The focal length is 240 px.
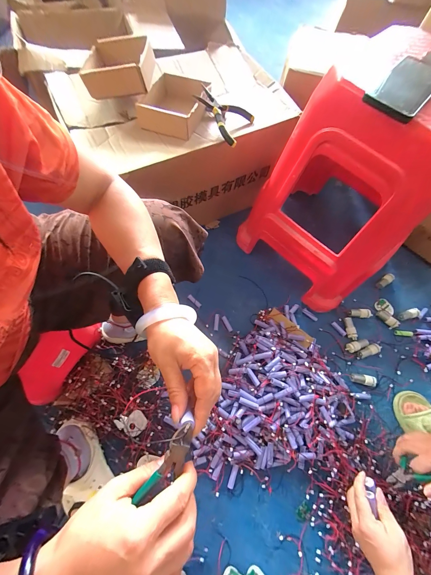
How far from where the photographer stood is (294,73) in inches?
28.53

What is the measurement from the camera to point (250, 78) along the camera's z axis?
0.710 m

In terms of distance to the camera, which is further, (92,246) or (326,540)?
(326,540)

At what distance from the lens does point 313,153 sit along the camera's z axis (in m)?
0.500

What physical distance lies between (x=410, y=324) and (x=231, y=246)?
623mm

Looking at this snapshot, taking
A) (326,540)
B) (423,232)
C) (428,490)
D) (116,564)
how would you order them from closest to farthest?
(116,564), (428,490), (326,540), (423,232)

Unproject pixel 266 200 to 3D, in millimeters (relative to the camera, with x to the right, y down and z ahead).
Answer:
(139, -237, 666)

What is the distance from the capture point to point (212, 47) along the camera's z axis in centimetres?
72.9

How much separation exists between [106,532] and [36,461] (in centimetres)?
29.8

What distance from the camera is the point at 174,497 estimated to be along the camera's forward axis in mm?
217

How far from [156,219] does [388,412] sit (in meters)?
0.783

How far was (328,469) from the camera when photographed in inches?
23.48

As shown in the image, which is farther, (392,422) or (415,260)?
(415,260)

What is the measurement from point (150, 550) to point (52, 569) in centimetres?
7.5

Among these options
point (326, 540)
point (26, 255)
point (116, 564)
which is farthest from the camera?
point (326, 540)

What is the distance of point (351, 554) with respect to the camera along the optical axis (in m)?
0.543

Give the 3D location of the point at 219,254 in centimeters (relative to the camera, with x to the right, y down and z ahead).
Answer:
(1.5, -11.1, 83.1)

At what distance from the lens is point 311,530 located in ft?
1.841

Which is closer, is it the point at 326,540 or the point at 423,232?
the point at 326,540

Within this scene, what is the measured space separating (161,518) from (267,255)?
0.746m

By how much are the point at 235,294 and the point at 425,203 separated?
0.496m

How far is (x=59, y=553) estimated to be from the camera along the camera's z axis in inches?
7.59

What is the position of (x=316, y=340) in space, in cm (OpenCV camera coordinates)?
(30.5, 16.0, 73.5)
